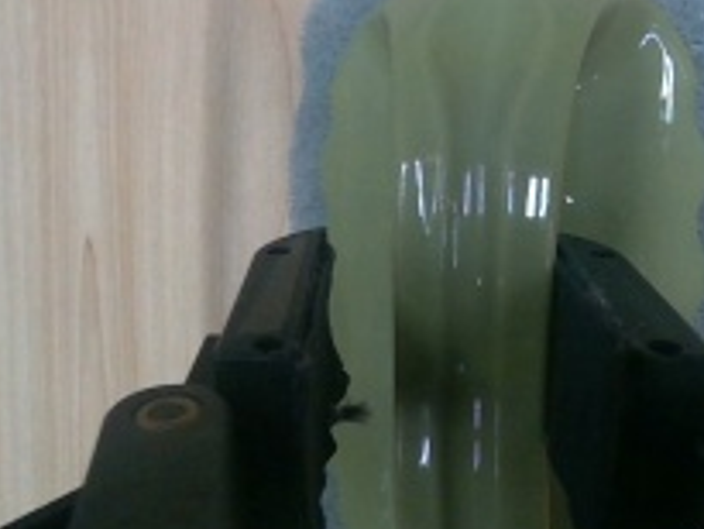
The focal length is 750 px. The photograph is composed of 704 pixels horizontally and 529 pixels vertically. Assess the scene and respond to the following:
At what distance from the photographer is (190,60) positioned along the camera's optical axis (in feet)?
0.652

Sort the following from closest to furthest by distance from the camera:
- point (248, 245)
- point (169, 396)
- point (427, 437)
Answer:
point (169, 396) < point (427, 437) < point (248, 245)

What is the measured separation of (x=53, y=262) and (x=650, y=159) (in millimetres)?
190

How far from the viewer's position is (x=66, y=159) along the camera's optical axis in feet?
0.739

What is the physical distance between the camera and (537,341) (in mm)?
92

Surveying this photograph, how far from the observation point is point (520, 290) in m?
0.092

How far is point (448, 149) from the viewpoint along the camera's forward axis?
0.092m

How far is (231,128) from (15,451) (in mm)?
145

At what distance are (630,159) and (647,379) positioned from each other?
0.134 feet

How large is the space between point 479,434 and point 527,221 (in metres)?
0.028

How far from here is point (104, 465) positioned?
6.5 centimetres

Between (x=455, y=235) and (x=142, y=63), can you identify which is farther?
(x=142, y=63)

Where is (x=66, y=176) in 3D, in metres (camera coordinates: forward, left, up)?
(0.226, 0.086, 0.027)

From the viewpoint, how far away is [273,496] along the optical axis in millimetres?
78

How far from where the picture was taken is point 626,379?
0.238 ft

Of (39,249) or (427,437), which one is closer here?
(427,437)

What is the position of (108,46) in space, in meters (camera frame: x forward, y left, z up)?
(0.211, 0.069, 0.062)
